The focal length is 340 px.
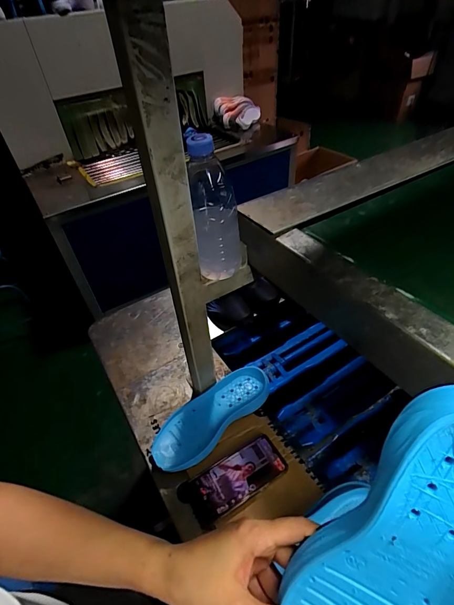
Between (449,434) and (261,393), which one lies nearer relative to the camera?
(449,434)

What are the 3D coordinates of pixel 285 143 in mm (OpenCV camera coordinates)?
(281, -773, 1637)

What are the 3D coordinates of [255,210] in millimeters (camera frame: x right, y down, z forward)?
(41, -132, 485)

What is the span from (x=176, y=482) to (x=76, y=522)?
1.045 feet

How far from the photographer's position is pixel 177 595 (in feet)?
0.830

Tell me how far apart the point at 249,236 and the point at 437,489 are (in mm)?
366

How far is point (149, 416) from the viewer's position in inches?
26.88

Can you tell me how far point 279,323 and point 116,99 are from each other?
4.448 ft

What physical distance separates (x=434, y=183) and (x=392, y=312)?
1.000 ft

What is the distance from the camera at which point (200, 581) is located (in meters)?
0.253

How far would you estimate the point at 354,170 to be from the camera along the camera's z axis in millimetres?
551

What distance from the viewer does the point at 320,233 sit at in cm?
43.4

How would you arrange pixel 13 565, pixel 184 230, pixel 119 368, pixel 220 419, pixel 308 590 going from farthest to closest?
1. pixel 119 368
2. pixel 220 419
3. pixel 184 230
4. pixel 13 565
5. pixel 308 590

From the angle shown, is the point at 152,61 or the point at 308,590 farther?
the point at 152,61

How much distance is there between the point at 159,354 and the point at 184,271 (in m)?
0.379

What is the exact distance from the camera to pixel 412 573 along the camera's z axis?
229 millimetres

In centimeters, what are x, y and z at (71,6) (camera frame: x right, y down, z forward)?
(-55.3, -105.3, 119.9)

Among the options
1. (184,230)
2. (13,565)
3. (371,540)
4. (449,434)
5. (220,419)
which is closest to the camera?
(449,434)

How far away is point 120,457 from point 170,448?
0.912 m

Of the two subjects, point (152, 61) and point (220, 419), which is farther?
point (220, 419)

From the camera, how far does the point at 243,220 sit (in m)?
0.477

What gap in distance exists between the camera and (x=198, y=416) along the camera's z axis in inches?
25.70

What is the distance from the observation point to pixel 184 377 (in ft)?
2.459
